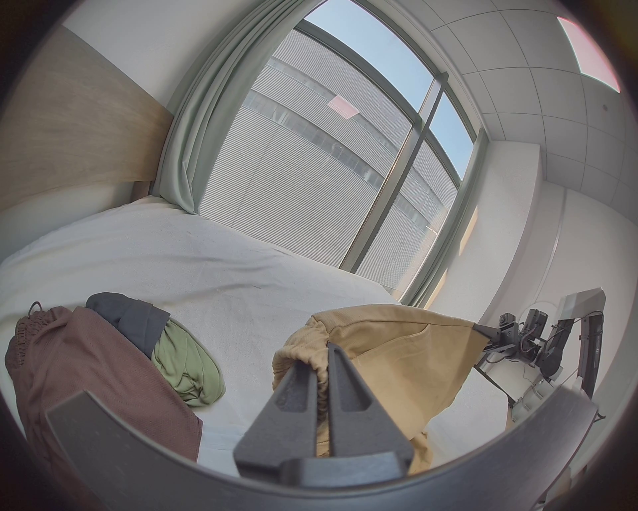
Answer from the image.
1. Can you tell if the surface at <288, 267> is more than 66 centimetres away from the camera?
yes
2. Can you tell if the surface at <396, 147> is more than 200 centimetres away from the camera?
no
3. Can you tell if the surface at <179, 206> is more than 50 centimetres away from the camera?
yes
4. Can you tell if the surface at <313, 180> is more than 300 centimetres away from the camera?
no
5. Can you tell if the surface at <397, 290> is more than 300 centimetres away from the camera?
no
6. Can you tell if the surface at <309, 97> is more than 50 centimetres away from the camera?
yes
